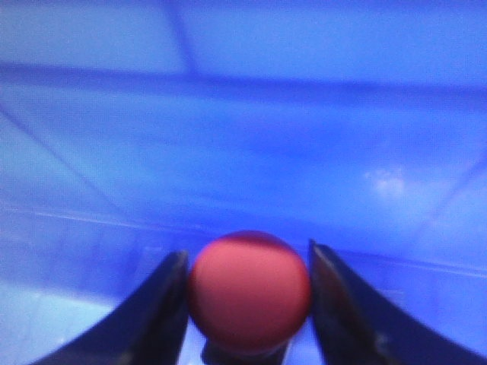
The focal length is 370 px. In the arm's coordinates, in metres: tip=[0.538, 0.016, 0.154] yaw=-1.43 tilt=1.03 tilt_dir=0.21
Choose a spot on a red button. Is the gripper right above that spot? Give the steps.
Red button: at (249, 289)
Going straight down, the gripper lands at: (248, 275)
Error right in the image ~ 0.001 m
Error up in the image ~ -0.008 m
Image right, in the arm's axes = (cos(yaw), sin(yaw)) = (cos(-1.43), sin(-1.43)) = (0.140, -0.990)
Image up, in the arm's axes = (-sin(yaw), cos(yaw)) = (0.990, 0.140)
Move = error right * image right + error up * image up = 0.001 * (0.140, -0.990) + (-0.008) * (0.990, 0.140) = (-0.008, -0.002) m
Target = tip + move = (0.538, 0.016) + (-0.008, -0.002) = (0.530, 0.014) m
Distance to move = sqrt((-0.008)**2 + (-0.002)**2) = 0.008 m
Lined up (within 0.02 m)? 0.008 < 0.02, so yes
